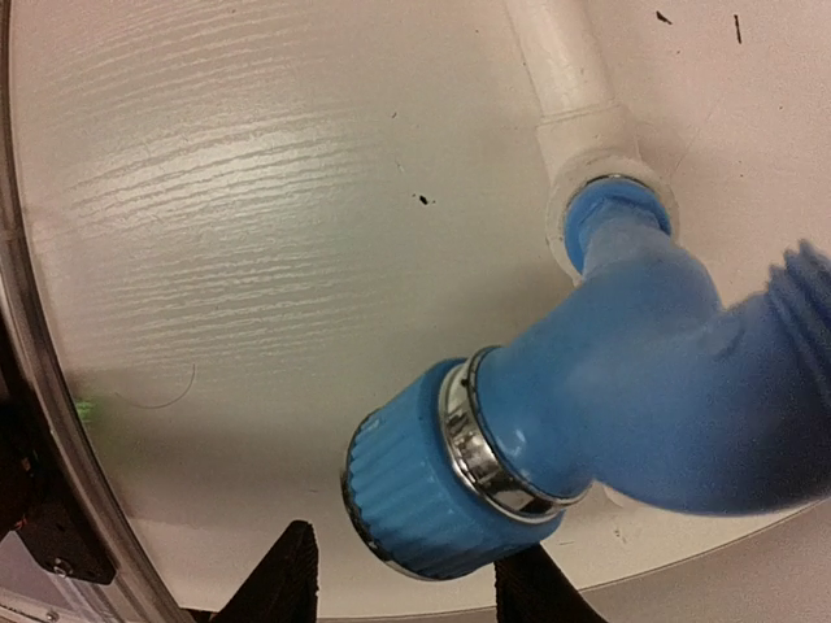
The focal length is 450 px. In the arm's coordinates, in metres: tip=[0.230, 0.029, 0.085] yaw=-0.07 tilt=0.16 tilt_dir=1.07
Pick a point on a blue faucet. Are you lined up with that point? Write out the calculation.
Blue faucet: at (512, 447)
Where the gripper would land: (395, 371)
Offset right in the picture ≈ 0.011 m
Offset up in the picture ≈ 0.043 m, ignoring height (the point only appears below the landing spot because of the viewpoint)
Picture right, in the arm's axes = (cos(yaw), sin(yaw)) = (cos(-0.07), sin(-0.07)) = (0.998, -0.070)
Picture up, in the arm's axes = (-sin(yaw), cos(yaw)) = (0.070, 0.998)
Move = offset right · picture right + offset up · picture up = 0.011 · (0.998, -0.070) + 0.043 · (0.070, 0.998) = (0.014, 0.042) m
New position = tip + move = (0.230, 0.029) + (0.014, 0.042) = (0.244, 0.071) m
Length of the move = √(0.014² + 0.042²) = 0.044 m
Lined up (within 0.02 m)? 0.044 ≥ 0.02, so no
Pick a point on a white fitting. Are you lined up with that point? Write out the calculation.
White fitting: at (558, 33)
Where the gripper would land: (395, 371)
Offset right in the picture ≈ 0.062 m
Offset up in the picture ≈ 0.133 m
Picture right, in the arm's axes = (cos(yaw), sin(yaw)) = (cos(-0.07), sin(-0.07)) = (0.998, -0.070)
Picture up, in the arm's axes = (-sin(yaw), cos(yaw)) = (0.070, 0.998)
Move = offset right · picture right + offset up · picture up = 0.062 · (0.998, -0.070) + 0.133 · (0.070, 0.998) = (0.071, 0.128) m
New position = tip + move = (0.230, 0.029) + (0.071, 0.128) = (0.301, 0.157) m
Length of the move = √(0.071² + 0.128²) = 0.146 m
Lined up (within 0.02 m)? 0.146 ≥ 0.02, so no
